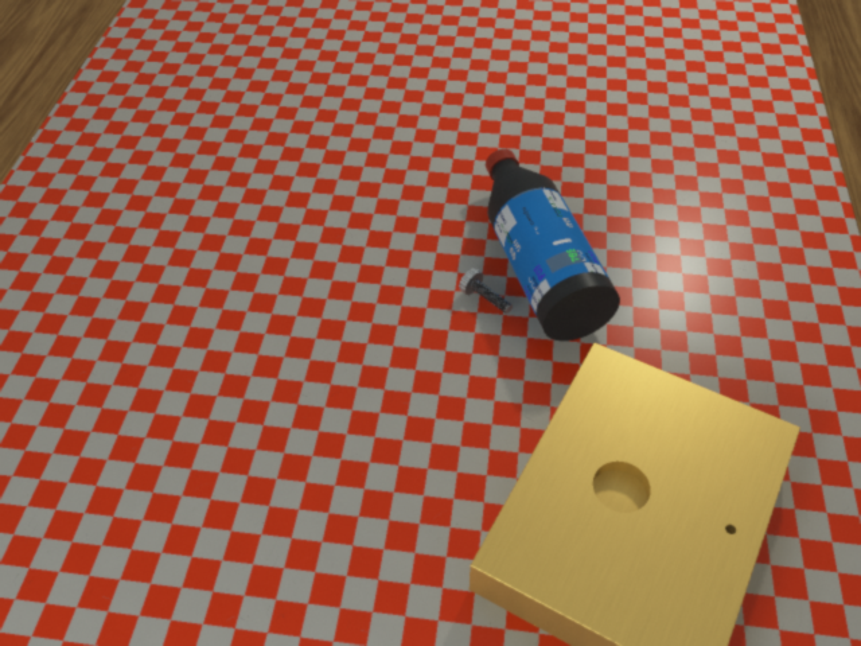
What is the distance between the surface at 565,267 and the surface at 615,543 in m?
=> 0.22 m.
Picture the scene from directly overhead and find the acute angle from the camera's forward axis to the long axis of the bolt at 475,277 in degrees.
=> 43°.
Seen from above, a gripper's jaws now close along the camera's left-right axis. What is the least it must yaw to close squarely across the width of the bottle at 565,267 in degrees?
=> 15°.
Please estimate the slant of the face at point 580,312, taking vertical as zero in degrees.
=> 0°.
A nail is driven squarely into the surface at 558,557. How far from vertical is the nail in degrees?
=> 0°.
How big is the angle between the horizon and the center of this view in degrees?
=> 51°.
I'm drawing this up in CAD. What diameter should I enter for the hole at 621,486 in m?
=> 0.04 m.
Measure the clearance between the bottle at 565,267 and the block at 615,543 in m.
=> 0.04 m.
